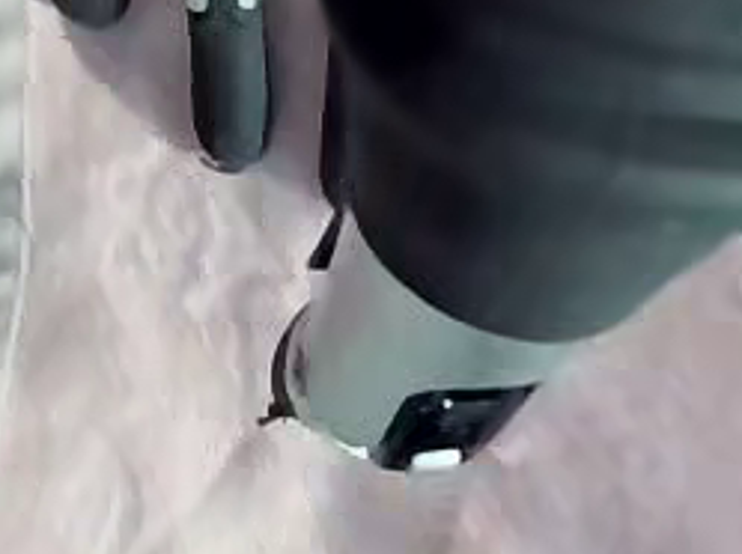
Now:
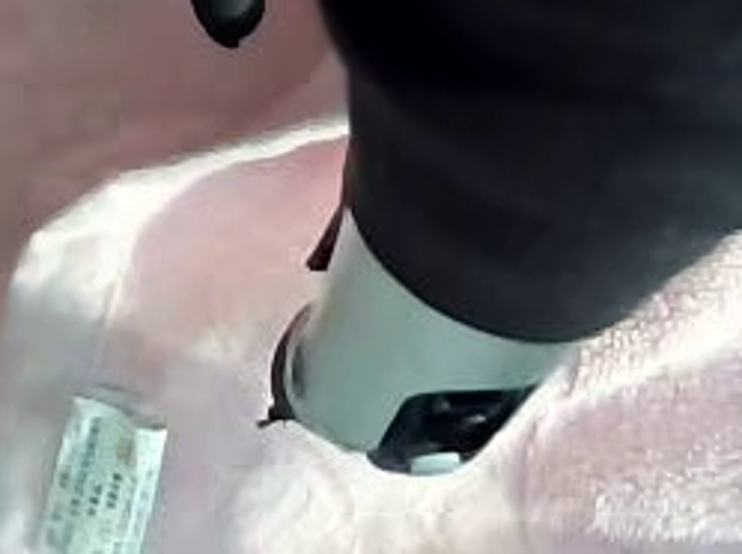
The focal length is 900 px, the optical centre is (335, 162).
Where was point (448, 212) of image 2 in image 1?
on the gripper
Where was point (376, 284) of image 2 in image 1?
on the gripper
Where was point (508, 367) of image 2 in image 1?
on the gripper
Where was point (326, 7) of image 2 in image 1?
on the gripper
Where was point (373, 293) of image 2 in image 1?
on the gripper
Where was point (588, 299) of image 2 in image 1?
on the gripper
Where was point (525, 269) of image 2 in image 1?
on the gripper
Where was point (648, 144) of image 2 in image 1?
on the gripper
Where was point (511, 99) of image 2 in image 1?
on the gripper
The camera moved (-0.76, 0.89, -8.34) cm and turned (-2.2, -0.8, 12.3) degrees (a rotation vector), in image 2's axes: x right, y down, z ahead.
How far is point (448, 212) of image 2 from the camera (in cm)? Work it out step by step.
In image 1: it moves with the camera, so can't triangulate
Depth ≈ 7.2 cm
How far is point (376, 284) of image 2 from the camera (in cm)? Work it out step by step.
In image 1: it moves with the camera, so can't triangulate
Depth ≈ 8.5 cm
